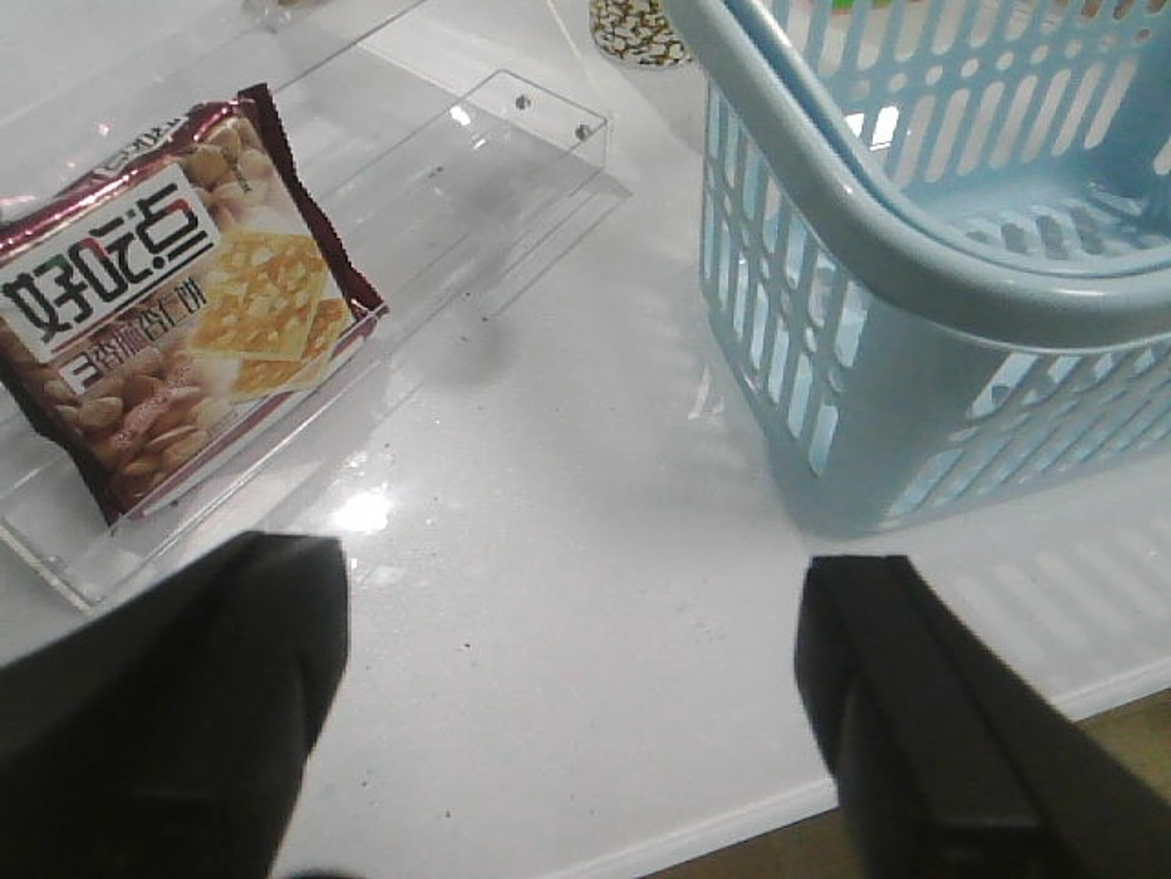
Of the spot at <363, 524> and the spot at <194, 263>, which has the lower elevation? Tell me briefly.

The spot at <363, 524> is lower.

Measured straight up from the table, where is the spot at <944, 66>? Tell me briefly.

It's 0.087 m up.

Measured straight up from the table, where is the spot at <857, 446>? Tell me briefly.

It's 0.069 m up.

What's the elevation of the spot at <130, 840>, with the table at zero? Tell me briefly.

Its height is 0.258 m.

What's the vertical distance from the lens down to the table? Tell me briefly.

The camera is at 0.338 m.

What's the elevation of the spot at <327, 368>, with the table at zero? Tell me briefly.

It's 0.016 m up.

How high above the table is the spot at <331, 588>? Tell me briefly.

It's 0.234 m up.

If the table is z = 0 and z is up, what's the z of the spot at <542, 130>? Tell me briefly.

Its height is 0.000 m.

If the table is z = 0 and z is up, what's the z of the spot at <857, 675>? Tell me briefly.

It's 0.251 m up.

